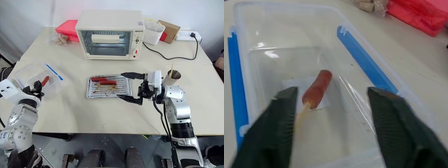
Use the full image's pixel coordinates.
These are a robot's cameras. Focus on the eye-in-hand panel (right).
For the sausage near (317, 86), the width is 18 mm.
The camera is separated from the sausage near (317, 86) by 207 mm.
